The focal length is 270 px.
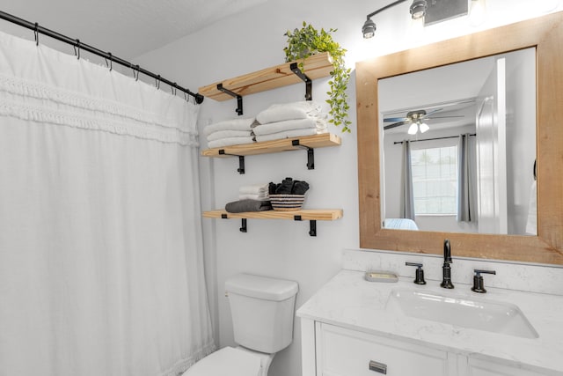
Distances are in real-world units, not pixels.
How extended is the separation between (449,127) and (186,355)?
1.87 meters

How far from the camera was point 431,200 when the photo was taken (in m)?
1.20

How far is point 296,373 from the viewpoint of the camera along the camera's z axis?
1525 mm

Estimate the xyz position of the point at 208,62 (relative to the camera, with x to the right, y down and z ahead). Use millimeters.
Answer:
(-493, -839, 1812)

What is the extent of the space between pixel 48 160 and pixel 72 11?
3.38 ft

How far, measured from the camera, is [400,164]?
1.26 metres

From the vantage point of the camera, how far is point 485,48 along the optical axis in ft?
3.53

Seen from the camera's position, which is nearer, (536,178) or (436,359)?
(436,359)

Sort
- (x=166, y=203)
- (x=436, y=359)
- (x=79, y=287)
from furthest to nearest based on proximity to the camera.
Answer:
(x=166, y=203) → (x=79, y=287) → (x=436, y=359)

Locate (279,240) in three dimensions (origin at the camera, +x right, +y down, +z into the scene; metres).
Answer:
(-0.01, 0.31, 1.59)

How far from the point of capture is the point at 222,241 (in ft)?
5.95

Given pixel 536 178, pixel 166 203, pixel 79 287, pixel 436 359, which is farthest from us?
pixel 166 203

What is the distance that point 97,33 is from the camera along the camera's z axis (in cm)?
178

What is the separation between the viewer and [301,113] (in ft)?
4.08

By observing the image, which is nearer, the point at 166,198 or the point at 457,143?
the point at 457,143

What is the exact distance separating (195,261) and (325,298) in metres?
1.01

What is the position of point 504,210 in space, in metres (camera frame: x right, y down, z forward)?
(0.89, 0.09, 1.07)

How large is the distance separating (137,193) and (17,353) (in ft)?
2.53

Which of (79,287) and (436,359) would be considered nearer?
(436,359)

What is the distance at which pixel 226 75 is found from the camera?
174 centimetres

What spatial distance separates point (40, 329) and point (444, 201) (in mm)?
1750

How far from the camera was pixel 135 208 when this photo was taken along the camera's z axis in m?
1.44

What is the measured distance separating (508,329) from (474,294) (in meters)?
0.15
